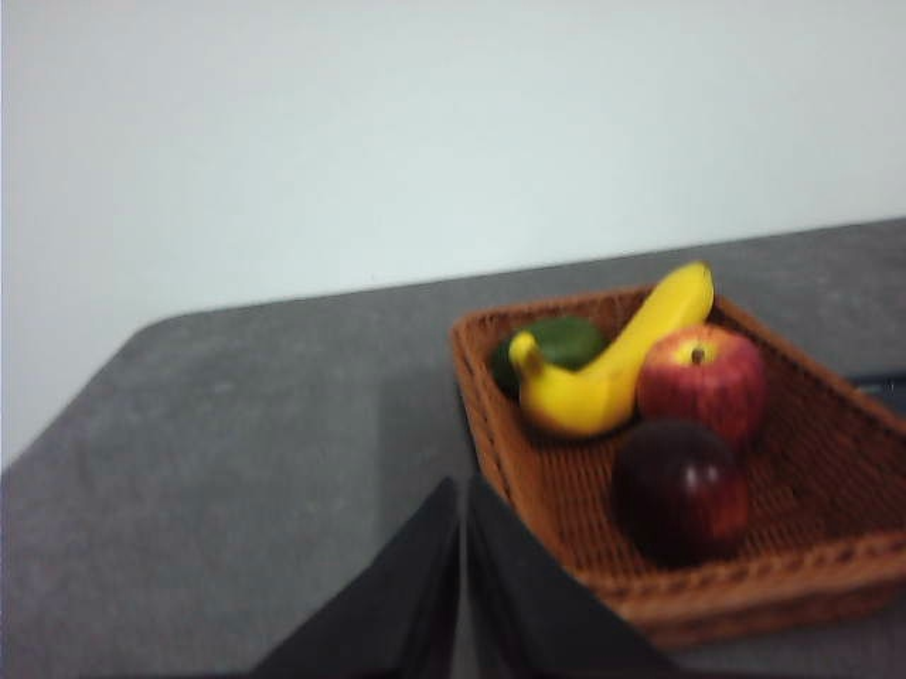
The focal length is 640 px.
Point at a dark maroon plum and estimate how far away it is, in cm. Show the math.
Pixel: (681, 491)
Endpoints: (612, 492), (748, 492)
Span in the image = 748 - 612 = 136 px
Real span ≈ 6.0 cm
Distance from the camera = focal length · real span / span in the image = 640 · 6.0 / 136 = 28.2 cm
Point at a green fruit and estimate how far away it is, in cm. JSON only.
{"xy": [555, 345], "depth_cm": 42.6}
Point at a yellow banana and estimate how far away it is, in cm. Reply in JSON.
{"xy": [617, 362], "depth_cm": 39.6}
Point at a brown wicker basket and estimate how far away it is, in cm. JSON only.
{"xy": [821, 566], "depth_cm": 22.4}
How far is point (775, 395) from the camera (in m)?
0.368
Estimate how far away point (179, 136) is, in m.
0.642
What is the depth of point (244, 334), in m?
0.643
